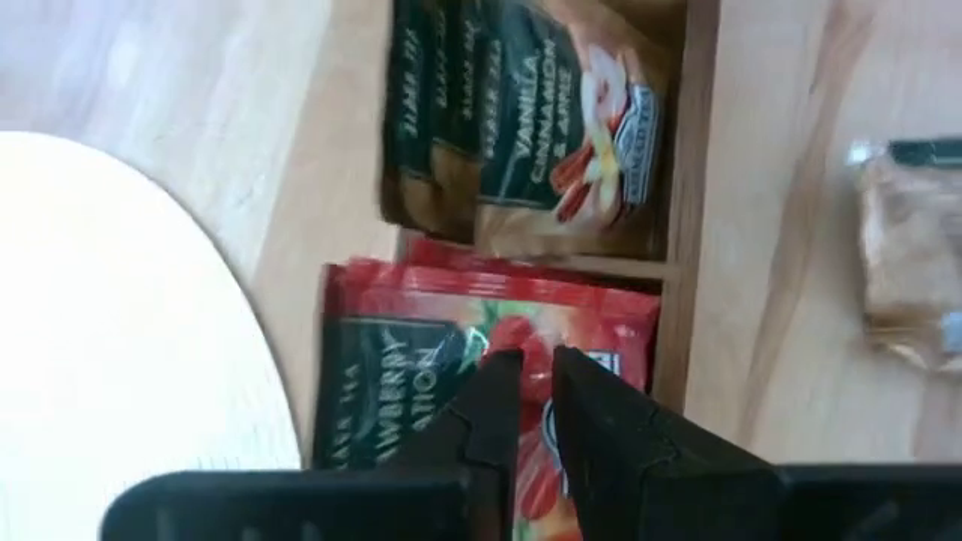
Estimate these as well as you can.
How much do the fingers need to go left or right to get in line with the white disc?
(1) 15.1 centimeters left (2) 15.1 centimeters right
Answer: (1) 15.1 centimeters left
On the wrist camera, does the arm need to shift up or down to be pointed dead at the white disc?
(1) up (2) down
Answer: (2) down
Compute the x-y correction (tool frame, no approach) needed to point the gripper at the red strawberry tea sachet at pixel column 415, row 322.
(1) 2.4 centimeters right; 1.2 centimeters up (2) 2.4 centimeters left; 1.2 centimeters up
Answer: (2) 2.4 centimeters left; 1.2 centimeters up
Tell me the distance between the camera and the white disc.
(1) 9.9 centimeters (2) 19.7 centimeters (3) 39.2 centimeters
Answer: (2) 19.7 centimeters
